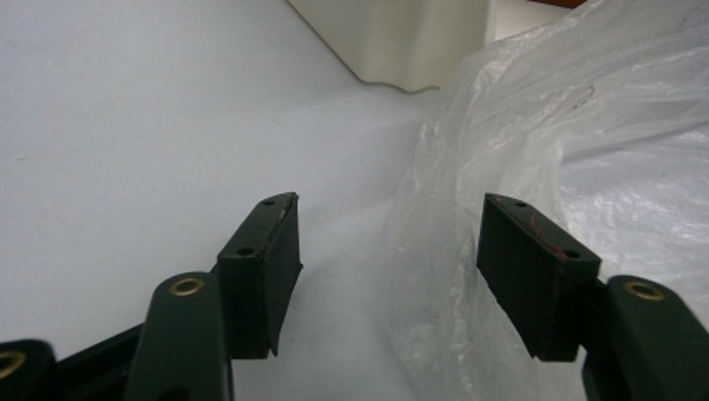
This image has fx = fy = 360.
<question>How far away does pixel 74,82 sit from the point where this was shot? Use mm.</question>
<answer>157</answer>
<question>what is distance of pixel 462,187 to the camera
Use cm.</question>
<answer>12</answer>
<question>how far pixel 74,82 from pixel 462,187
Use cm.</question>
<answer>17</answer>
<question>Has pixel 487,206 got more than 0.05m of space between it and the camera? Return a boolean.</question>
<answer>true</answer>
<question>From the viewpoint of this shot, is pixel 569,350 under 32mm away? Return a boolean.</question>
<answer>false</answer>
